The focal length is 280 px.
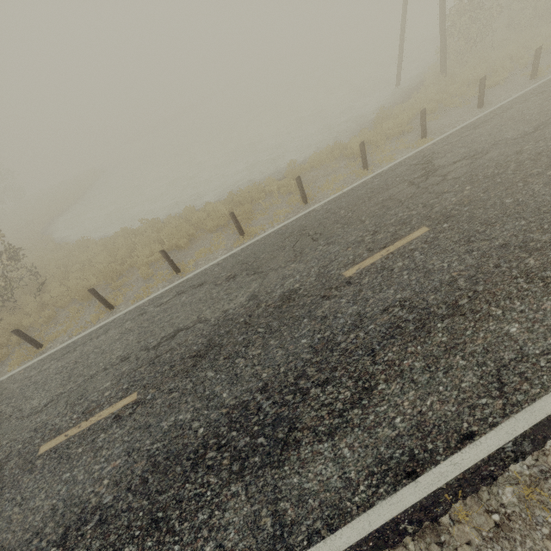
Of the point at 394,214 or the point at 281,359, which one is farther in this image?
the point at 394,214

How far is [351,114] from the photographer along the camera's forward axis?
1681 cm

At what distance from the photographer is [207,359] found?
5852 millimetres

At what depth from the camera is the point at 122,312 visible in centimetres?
869

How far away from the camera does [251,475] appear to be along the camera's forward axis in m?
4.01

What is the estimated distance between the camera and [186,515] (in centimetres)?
395

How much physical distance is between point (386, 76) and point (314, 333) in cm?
2347

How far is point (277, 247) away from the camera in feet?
26.6

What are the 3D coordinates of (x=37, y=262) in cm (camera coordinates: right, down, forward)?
(-1309, -73, 1515)

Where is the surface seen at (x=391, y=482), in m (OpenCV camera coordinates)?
(1.45, 2.59, 3.45)

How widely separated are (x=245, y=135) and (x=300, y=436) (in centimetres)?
2461

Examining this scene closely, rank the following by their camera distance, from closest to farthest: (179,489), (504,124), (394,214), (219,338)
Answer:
(179,489)
(219,338)
(394,214)
(504,124)

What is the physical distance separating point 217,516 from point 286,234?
6.66 meters

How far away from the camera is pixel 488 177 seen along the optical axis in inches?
271

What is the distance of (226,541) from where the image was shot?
141 inches

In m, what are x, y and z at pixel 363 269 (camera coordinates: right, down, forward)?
(1.96, -0.14, 6.12)

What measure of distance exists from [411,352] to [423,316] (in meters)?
0.75

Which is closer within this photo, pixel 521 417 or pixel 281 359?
pixel 521 417

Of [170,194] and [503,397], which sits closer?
[503,397]

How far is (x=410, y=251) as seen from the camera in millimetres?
6004

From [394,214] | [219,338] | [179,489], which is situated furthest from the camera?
[394,214]

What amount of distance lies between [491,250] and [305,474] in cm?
515
